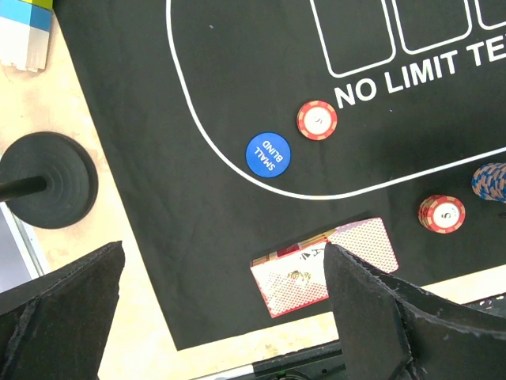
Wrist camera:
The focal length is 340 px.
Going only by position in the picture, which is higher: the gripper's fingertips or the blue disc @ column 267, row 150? The blue disc @ column 267, row 150 is higher in the picture.
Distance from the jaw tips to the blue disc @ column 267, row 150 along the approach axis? That'd be 20.0 centimetres.
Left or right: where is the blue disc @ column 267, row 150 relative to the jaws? Right, as far as I can tell.
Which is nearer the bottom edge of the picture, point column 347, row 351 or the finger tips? Point column 347, row 351 is nearer the bottom of the picture than the finger tips.
